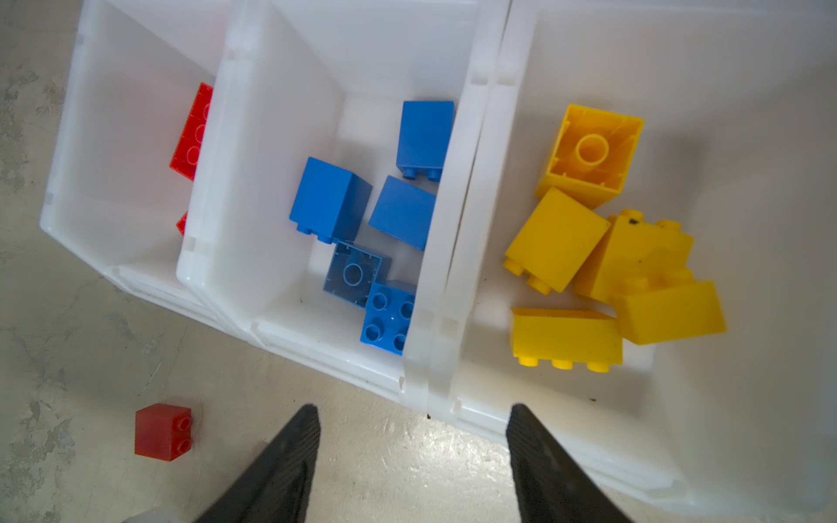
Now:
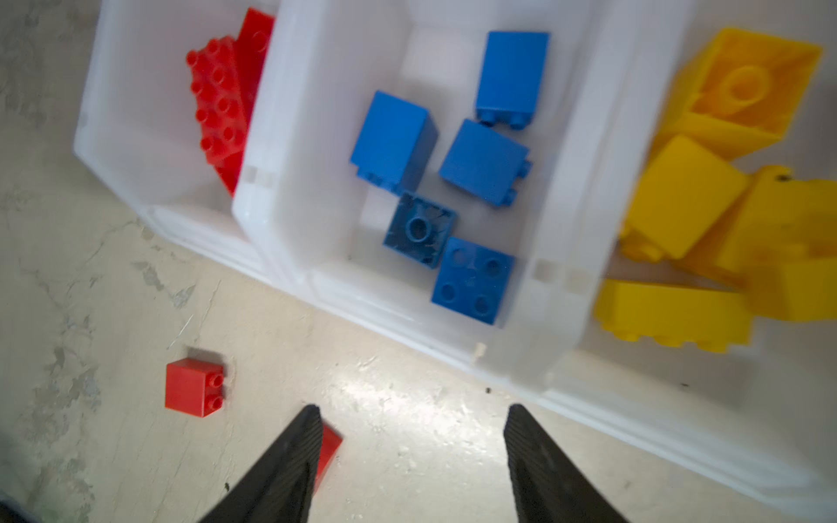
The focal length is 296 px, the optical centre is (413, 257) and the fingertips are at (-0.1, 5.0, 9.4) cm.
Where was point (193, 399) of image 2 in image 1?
[162, 443]
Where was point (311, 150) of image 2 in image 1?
[246, 216]
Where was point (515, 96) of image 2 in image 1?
[428, 155]
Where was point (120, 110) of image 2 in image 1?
[86, 185]
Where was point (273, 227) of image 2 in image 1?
[212, 287]
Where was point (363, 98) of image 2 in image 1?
[299, 162]
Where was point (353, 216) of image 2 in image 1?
[302, 264]
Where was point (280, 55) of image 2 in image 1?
[215, 131]
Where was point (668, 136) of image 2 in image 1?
[545, 188]
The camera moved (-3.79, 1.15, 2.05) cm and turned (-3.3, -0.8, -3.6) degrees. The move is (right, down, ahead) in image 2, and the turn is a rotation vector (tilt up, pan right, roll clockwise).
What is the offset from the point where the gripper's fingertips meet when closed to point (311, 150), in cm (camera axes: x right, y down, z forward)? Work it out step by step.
Same point in image 1: (246, 216)
Lens distortion: small
With the camera's turn undone = (246, 216) rotated by (3.3, 0.8, 3.6) degrees = (253, 189)
Disparity in x = 253 - 311 = -58 px
Pixels from centre = 253 - 413 = -160 px
Depth = (focal length * move right - pixels from centre * move ahead) / disparity = (296 * (-3.79) - (-160) * 2.05) / (-58) = (-1121.84 - (-328)) / (-58) = -793.84 / (-58) = 13.7 cm
Right of the camera ≈ -4.8 cm
Down from the camera ≈ -4.6 cm
From the fingertips = (right, down, depth) - fingertips = (-4.8, -4.6, 13.7) - (-0.1, 5.0, 9.4) = (-4.7, -9.6, 4.3) cm
Between the fingers? no
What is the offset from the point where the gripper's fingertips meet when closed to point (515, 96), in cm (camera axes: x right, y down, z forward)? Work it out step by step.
Same point in image 1: (428, 155)
Lens distortion: small
With the camera's turn undone = (428, 155) rotated by (3.3, 0.8, 3.6) degrees = (440, 137)
Disparity in x = 440 - 515 = -75 px
Pixels from centre = 440 - 413 = 27 px
Depth = (focal length * move right - pixels from centre * move ahead) / disparity = (296 * (-3.79) - 27 * 2.05) / (-75) = (-1121.84 - 55.35) / (-75) = -1177.19 / (-75) = 15.7 cm
Right of the camera ≈ 5.4 cm
Down from the camera ≈ -8.0 cm
From the fingertips = (right, down, depth) - fingertips = (5.4, -8.0, 15.7) - (-0.1, 5.0, 9.4) = (5.5, -13.0, 6.3) cm
Between the fingers? no
